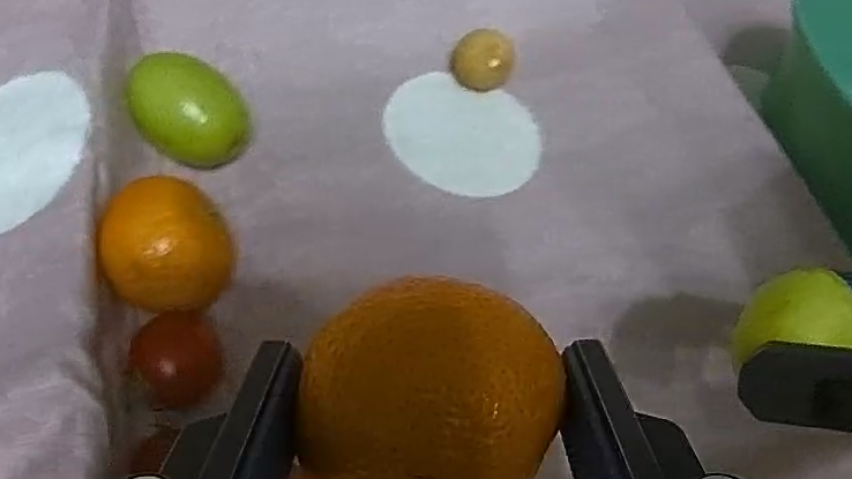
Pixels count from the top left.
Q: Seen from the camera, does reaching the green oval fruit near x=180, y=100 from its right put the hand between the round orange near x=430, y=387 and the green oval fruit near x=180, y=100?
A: yes
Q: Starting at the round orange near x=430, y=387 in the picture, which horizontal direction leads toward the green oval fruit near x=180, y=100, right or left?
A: left
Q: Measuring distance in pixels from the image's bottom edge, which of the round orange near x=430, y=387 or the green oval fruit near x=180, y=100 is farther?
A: the green oval fruit
